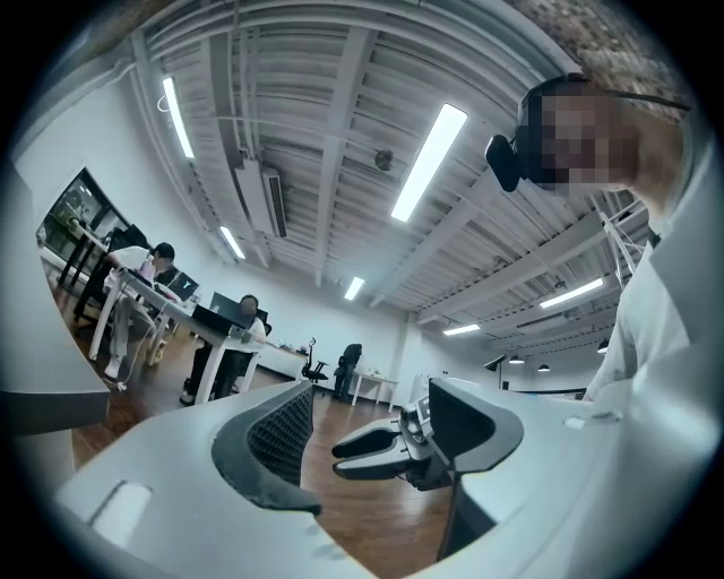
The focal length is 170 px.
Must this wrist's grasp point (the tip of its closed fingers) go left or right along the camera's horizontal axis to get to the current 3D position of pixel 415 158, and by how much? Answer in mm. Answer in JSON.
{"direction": "right", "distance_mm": 392}

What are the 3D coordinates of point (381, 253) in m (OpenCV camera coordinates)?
(0.292, -0.728, 3.329)

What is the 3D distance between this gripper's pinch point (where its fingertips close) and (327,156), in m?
2.267

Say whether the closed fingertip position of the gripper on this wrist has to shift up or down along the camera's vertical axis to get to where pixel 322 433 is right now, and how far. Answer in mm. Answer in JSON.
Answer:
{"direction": "down", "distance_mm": 1641}

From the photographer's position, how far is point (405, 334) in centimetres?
483.4

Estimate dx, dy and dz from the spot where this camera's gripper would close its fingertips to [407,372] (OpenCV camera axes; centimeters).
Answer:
(112.1, 223.1, 429.9)

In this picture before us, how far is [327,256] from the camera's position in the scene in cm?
389.4

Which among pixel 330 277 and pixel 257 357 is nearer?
pixel 257 357

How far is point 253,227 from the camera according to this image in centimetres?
313.8

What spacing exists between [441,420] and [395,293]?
4.573 meters

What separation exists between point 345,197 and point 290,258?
8.869ft

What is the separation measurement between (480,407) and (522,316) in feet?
17.023

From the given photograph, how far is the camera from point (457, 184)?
175.2 centimetres

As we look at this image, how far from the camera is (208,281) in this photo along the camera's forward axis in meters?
3.848

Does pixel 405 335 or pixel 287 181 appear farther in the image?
pixel 405 335

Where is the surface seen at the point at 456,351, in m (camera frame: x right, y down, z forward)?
(2.911, 1.982, 5.034)

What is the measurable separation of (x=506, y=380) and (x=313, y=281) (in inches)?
260.21

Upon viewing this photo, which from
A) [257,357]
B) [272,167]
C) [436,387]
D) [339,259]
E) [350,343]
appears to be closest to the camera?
[436,387]

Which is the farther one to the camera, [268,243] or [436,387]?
[268,243]

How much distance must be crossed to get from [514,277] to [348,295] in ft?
11.439

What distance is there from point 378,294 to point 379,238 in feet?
6.462

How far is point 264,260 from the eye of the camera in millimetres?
4107

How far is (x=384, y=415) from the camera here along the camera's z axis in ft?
10.231

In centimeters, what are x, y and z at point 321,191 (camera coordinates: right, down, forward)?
(-61.8, -135.3, 210.3)

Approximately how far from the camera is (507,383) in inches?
149.62

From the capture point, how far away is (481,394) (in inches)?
2.78

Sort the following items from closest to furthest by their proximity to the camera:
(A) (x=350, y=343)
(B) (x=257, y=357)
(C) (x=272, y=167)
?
(B) (x=257, y=357) → (C) (x=272, y=167) → (A) (x=350, y=343)
